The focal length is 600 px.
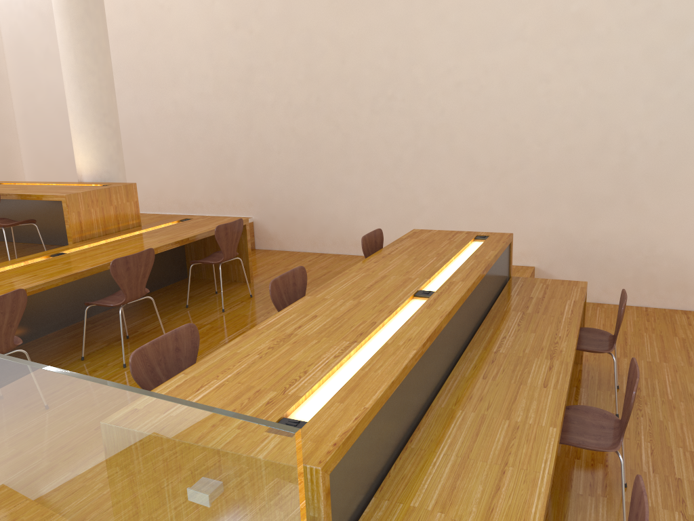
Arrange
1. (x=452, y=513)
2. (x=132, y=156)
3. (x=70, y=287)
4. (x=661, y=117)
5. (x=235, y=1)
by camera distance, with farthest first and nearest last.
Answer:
(x=132, y=156) → (x=235, y=1) → (x=661, y=117) → (x=70, y=287) → (x=452, y=513)

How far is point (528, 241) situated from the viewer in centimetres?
576

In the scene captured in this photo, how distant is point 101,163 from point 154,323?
1816 millimetres

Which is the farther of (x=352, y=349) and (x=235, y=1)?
(x=235, y=1)

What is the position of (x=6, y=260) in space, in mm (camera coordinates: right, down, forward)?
(-2971, -3, 5244)

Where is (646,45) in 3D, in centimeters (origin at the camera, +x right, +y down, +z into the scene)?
(249, -179, 499)

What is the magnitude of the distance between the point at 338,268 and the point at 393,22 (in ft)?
7.99

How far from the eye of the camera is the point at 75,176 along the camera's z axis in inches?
313

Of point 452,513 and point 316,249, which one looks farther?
point 316,249

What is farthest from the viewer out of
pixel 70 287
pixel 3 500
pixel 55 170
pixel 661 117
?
pixel 55 170

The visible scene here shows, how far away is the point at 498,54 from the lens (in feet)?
18.0

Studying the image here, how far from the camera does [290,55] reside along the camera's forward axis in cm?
630

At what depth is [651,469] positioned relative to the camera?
10.0ft

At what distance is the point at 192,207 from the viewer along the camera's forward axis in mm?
7276

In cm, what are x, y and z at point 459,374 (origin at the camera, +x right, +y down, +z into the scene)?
(53, 53, 283)

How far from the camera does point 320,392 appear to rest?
80.9 inches

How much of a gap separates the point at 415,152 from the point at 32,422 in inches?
184

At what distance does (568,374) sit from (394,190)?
144 inches

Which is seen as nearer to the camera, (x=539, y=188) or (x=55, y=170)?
(x=539, y=188)

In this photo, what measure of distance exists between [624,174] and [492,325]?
2.70 metres

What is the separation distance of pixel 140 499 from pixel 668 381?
3.53m

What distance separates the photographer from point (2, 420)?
206cm

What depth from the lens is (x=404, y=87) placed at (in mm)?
5886
